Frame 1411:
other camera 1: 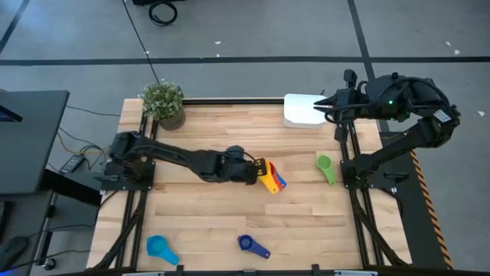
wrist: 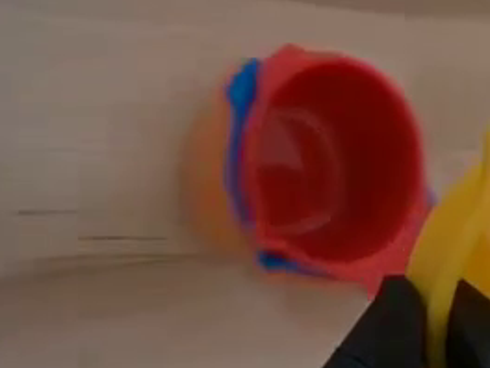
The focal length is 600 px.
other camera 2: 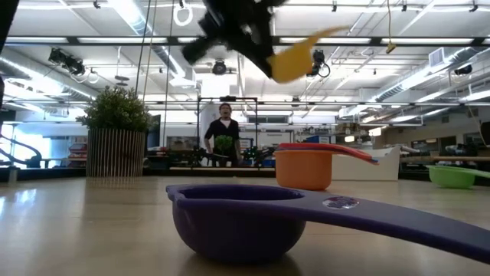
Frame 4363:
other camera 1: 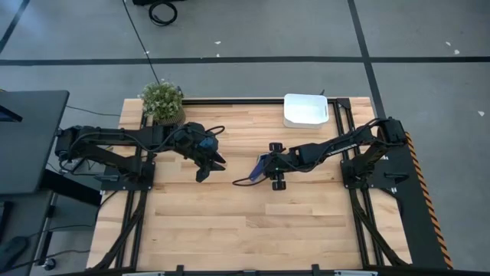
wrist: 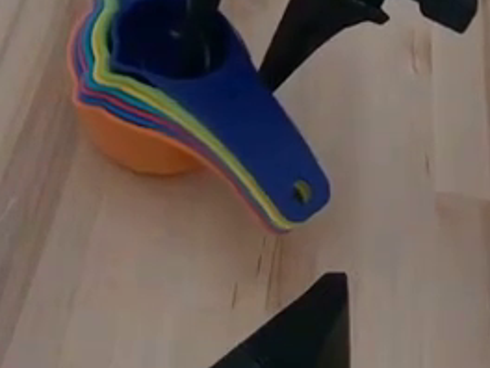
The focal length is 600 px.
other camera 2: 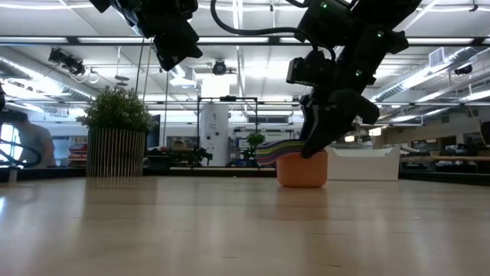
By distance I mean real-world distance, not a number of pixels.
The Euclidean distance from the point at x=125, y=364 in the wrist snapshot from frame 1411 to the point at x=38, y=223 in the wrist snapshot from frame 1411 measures 6.3 cm.
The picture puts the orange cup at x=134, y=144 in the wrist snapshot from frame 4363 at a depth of 31.4 cm.
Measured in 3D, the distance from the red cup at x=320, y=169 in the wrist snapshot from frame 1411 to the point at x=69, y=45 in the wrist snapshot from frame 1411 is 10.5 cm.
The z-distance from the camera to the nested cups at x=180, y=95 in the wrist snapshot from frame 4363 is 28.4 cm.
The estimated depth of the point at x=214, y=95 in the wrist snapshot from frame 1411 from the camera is 26.2 cm.
